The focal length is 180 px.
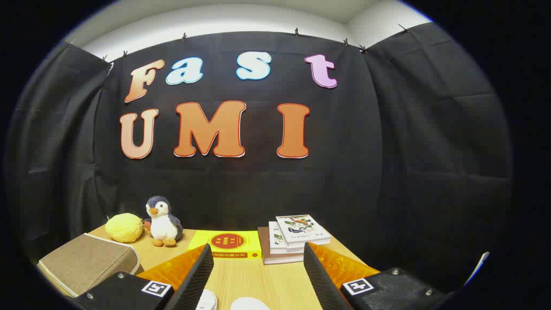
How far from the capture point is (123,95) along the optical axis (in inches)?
30.53

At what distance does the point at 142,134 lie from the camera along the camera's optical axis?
2.554 ft

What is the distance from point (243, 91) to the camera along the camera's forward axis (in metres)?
0.84

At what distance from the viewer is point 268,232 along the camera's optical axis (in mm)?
618

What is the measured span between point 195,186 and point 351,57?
131.0cm

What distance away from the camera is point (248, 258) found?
46.9 centimetres

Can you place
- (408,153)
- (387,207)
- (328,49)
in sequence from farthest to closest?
1. (328,49)
2. (387,207)
3. (408,153)

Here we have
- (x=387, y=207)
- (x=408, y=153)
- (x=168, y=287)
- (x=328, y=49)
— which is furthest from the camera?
(x=328, y=49)

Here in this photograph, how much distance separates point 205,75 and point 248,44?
1.154ft

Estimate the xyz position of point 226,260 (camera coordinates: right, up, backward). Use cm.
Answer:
(-15.1, -38.3, -44.7)

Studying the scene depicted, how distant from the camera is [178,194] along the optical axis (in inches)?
30.94

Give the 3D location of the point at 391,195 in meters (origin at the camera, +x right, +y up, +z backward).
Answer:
(0.644, -0.228, -0.797)

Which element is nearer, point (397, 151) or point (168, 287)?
point (168, 287)

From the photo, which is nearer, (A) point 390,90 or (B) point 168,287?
(B) point 168,287

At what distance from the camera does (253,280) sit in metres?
0.36

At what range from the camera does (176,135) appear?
0.80 meters

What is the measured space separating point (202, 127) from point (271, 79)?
0.46m

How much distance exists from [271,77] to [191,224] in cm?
99.8

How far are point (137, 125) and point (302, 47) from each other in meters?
1.12

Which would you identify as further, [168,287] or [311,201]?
[311,201]

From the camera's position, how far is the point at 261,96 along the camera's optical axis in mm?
853

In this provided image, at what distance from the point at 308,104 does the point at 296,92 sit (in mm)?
95

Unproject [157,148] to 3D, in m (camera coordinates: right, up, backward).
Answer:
(-0.619, 0.057, -0.784)
